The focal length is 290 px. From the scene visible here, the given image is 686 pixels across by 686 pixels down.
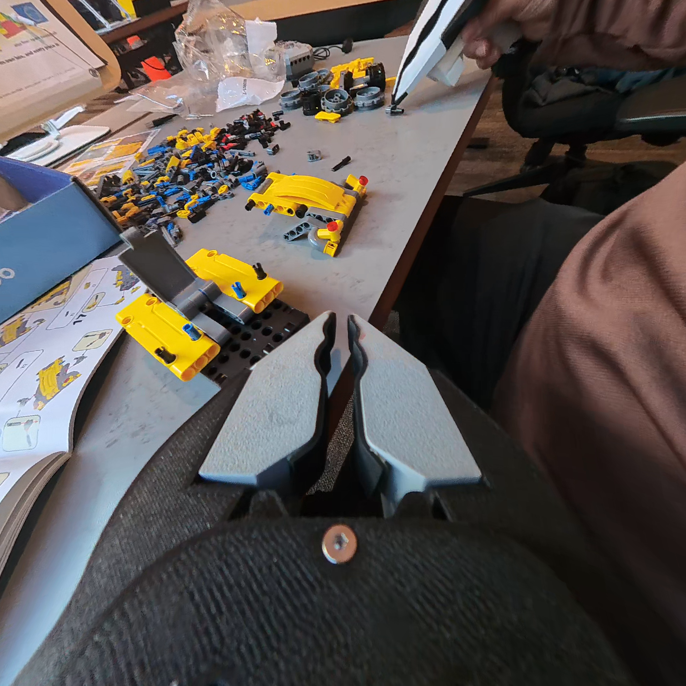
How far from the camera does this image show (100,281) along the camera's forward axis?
247 millimetres

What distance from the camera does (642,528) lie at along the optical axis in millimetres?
121

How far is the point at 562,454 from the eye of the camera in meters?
0.16

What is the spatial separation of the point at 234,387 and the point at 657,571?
179 millimetres

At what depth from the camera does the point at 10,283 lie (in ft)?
0.74

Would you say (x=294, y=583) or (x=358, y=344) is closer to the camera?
(x=294, y=583)

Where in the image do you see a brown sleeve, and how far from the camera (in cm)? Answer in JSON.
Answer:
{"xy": [593, 371], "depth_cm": 15.1}

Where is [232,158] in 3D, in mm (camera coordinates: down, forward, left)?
(-221, 344, 132)

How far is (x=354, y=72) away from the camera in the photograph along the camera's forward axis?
16.59 inches

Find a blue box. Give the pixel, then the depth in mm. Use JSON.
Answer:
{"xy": [44, 241], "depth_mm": 234}

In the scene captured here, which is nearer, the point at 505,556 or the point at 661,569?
the point at 505,556

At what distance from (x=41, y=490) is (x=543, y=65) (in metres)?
0.59

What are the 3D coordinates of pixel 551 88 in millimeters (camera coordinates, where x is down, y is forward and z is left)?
(-674, 762, -553)

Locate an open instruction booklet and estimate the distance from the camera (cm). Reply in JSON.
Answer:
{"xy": [44, 352], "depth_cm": 19.6}

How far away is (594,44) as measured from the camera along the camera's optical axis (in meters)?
0.30

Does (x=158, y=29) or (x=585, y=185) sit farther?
(x=158, y=29)

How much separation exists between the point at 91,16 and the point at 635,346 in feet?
7.96

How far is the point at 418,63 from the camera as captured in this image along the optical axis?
31.1 centimetres

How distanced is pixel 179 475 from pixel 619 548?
18.3 centimetres

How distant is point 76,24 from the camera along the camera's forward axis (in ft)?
1.48
